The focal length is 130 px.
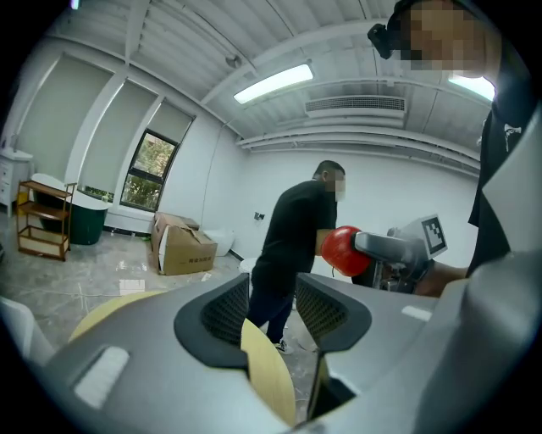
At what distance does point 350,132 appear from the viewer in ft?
5.117

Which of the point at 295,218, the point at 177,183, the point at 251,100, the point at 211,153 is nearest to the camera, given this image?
the point at 295,218

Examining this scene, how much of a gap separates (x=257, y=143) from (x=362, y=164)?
2.137m

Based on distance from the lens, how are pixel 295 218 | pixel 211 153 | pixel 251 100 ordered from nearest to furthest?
pixel 295 218 < pixel 251 100 < pixel 211 153

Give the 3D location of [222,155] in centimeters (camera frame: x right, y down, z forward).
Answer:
(-116.6, -135.1, 271.2)

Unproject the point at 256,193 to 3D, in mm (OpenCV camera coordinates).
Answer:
(-348, -425, 2692)

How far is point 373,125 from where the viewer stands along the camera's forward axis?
4.231 feet

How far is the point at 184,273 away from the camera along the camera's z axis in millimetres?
1401

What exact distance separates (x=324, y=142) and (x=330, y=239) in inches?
98.40

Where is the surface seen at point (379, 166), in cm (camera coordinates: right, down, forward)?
(164.3, -72.0, 155.2)

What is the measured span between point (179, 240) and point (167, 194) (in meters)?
1.343

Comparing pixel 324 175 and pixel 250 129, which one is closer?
pixel 324 175

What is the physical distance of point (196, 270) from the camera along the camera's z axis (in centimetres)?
155.2

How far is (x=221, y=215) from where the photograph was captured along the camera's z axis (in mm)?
3007

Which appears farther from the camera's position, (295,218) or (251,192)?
(251,192)

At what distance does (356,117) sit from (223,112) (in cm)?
242.3

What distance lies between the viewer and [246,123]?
243.1cm

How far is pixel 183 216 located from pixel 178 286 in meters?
1.599

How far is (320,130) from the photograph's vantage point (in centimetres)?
171.5

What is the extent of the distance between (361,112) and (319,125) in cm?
69.0

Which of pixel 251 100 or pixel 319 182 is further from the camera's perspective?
pixel 251 100

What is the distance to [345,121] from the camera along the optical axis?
1439 millimetres

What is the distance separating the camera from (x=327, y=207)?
56.8cm
